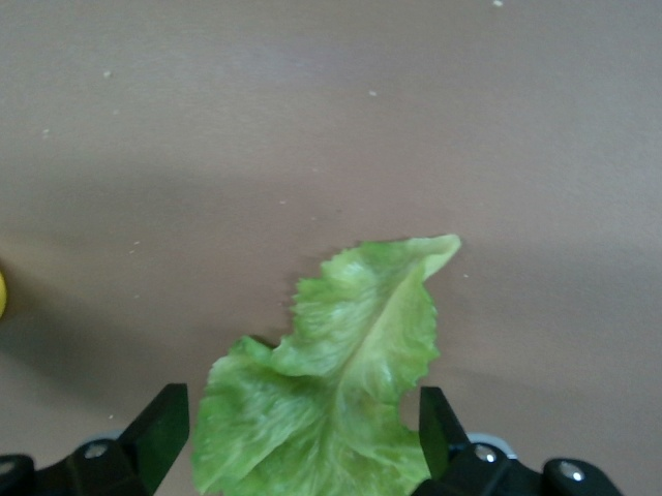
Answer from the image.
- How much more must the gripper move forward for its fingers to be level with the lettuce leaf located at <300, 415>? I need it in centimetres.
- roughly 1 centimetre
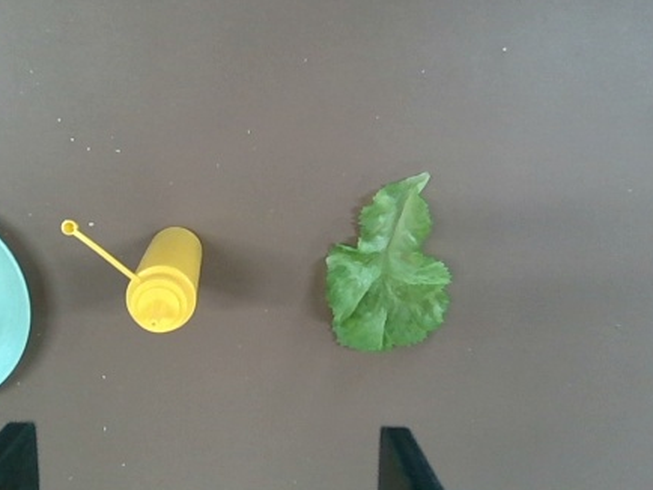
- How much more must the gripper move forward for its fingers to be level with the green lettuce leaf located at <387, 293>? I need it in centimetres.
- roughly 36 centimetres
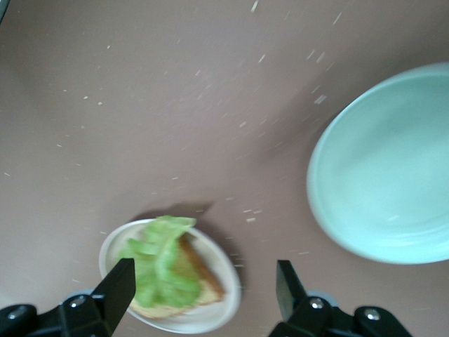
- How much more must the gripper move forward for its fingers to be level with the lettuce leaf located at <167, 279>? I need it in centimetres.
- roughly 20 centimetres
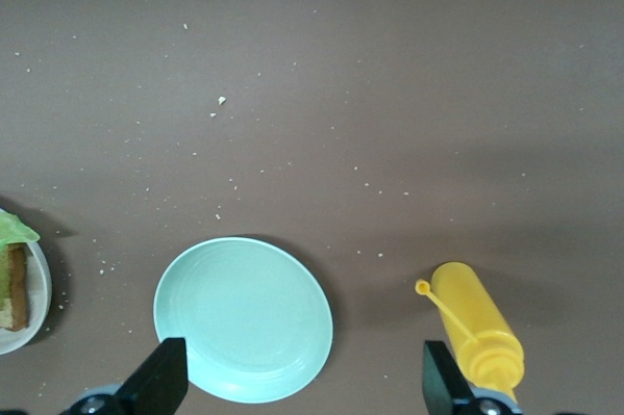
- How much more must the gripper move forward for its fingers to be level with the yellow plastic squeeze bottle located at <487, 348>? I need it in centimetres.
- roughly 11 centimetres
